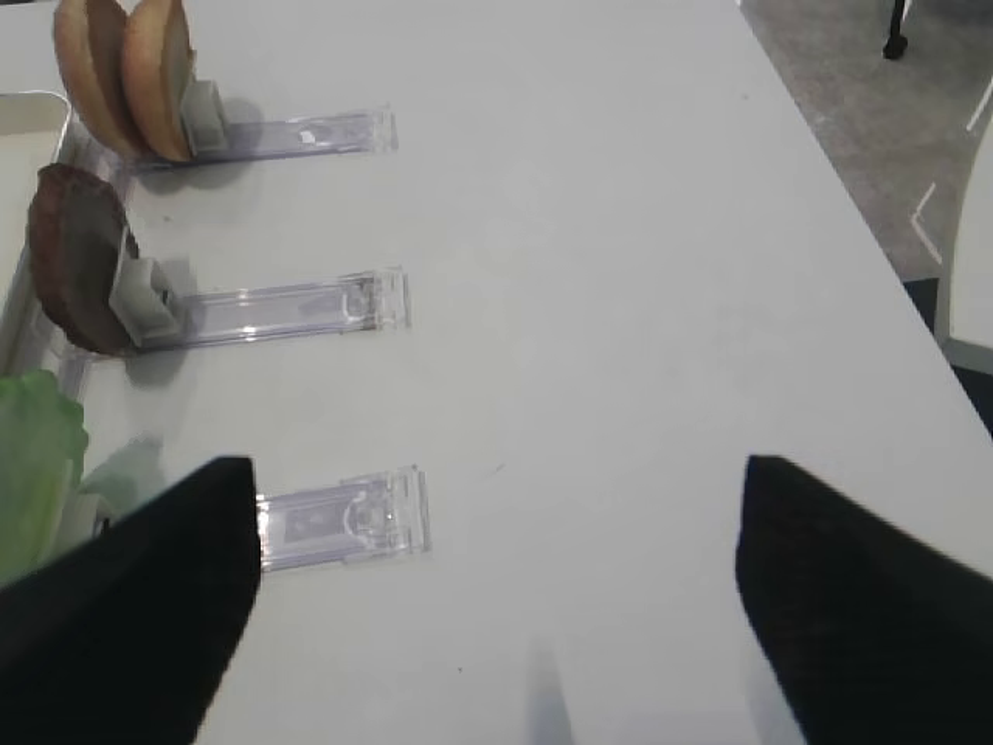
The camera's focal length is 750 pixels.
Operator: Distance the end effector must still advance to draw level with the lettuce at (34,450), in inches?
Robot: about 5.9 inches
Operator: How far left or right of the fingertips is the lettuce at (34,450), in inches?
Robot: 6.9 inches left
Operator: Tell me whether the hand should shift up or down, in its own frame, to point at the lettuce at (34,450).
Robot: down
